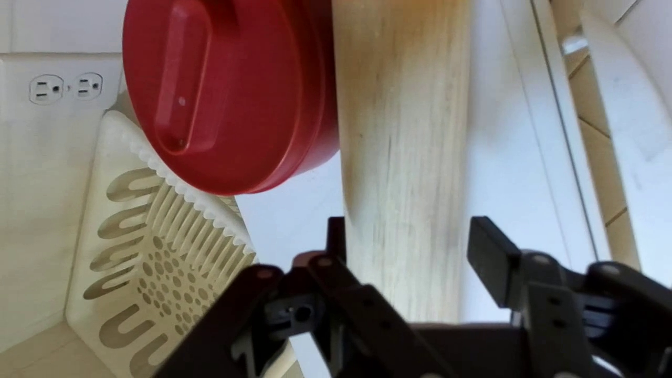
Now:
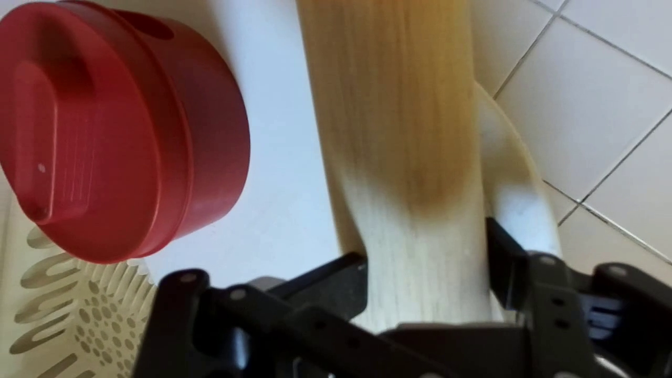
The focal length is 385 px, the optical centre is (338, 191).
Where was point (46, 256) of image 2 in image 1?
[121, 209]
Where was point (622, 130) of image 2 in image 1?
out of view
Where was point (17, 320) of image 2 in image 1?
[91, 267]
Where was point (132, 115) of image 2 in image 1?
[275, 51]
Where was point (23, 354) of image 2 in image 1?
[94, 300]
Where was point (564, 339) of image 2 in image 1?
on the gripper
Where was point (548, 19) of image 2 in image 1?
out of view
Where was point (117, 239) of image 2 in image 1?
[245, 171]
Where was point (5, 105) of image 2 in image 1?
[148, 44]
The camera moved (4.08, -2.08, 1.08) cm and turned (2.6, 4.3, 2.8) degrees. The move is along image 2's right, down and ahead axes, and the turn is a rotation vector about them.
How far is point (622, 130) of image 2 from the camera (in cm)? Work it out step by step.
Same point in image 1: out of view, so can't triangulate
Depth by eye ≈ 30.4 cm
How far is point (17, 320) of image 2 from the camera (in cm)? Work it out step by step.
Same point in image 1: (91, 267)
Lens distortion: small
Without the rotation = (91, 267) rotated by (-2.6, -4.3, -2.8) degrees = (50, 303)
Disparity in x = 50 − 17 = 33 px
Pixels from centre = 50 − 338 = -288 px
Depth = (focal length × move right − pixels from centre × move ahead) ÷ disparity = (385 × 4.08 − (-288) × 1.08) ÷ 33 = (1570.8 − (-311.04)) ÷ 33 = 1881.84 ÷ 33 = 57.0 cm
